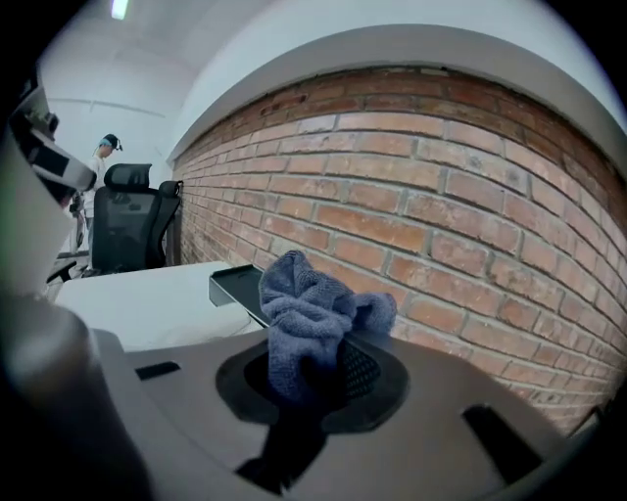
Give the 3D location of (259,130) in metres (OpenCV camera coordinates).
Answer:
(-0.216, -0.446, 0.445)

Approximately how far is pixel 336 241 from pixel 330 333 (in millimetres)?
260

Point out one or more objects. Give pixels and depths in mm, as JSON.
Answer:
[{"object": "box", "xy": [237, 285], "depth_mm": 333}, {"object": "cloth", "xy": [309, 307], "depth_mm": 78}]

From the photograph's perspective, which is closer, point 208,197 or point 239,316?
point 239,316

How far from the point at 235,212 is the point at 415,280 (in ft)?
1.988

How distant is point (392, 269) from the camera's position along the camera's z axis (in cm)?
26.3

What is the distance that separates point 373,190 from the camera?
0.273 metres

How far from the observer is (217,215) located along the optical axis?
609 mm

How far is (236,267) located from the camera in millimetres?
391

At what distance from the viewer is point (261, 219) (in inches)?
17.46

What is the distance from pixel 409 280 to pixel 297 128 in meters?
0.483

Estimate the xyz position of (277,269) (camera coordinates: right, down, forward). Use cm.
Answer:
(-2.7, 1.4, 9.9)

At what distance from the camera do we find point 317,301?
0.082 metres

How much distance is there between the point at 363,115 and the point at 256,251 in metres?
0.485

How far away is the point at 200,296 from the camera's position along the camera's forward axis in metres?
0.337

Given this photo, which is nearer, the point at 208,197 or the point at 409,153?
the point at 409,153

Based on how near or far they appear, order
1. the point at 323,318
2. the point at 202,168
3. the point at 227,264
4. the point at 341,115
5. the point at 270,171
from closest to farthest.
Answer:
1. the point at 323,318
2. the point at 341,115
3. the point at 270,171
4. the point at 227,264
5. the point at 202,168

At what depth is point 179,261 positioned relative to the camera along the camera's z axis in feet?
3.820
